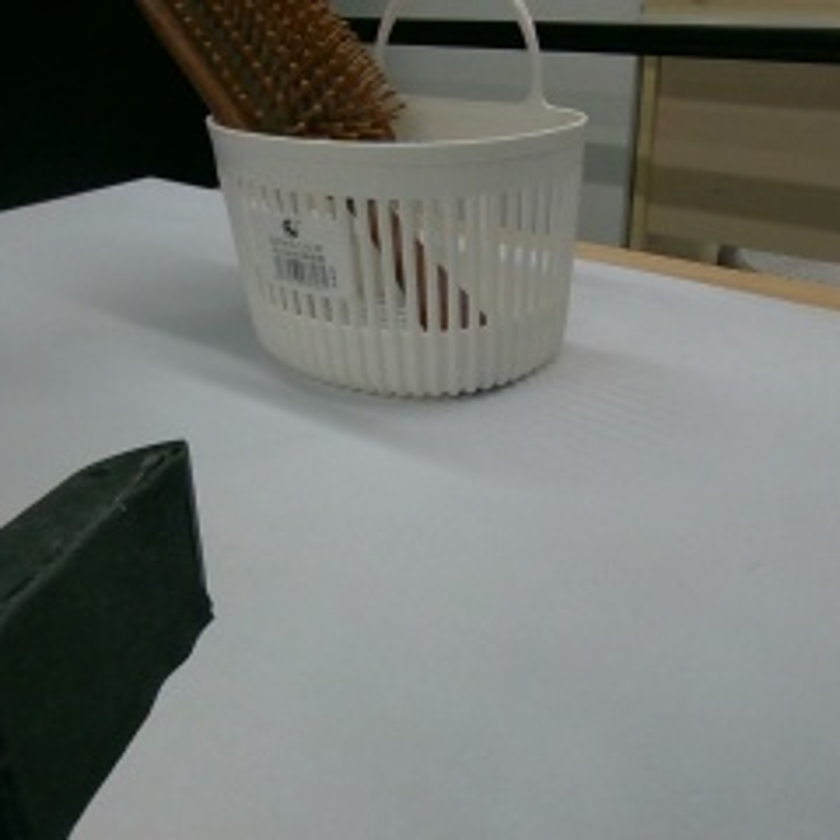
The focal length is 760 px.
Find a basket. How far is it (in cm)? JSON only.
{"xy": [404, 236], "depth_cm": 27.3}
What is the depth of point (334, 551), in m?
0.230
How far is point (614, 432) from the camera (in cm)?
29.1
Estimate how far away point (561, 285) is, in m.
0.319
